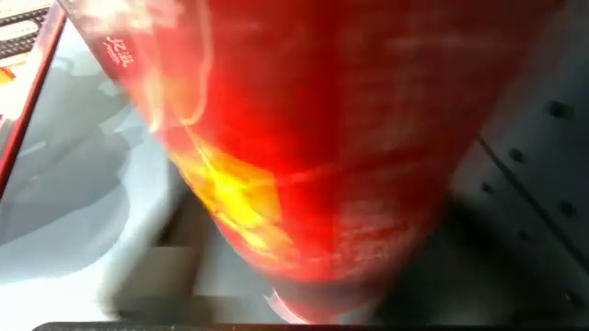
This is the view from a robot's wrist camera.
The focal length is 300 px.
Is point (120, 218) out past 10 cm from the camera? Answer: Yes
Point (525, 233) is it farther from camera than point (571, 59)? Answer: Yes
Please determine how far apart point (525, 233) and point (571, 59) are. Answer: 7.6 cm
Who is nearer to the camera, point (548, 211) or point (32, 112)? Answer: Point (548, 211)
